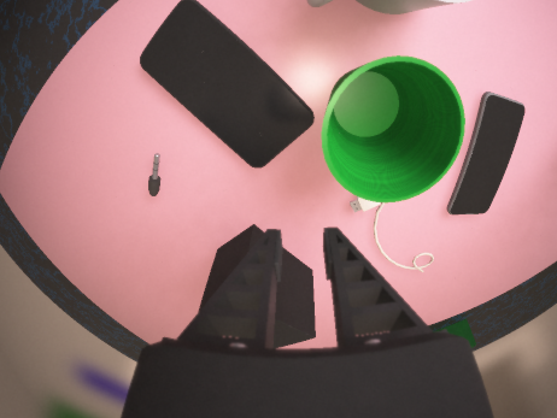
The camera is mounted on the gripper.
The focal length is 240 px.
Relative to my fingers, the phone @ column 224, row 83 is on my left.
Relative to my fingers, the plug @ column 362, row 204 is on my right.
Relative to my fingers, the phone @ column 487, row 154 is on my right.
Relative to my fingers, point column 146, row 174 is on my left.
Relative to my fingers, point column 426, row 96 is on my right.
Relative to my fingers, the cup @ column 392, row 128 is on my right.
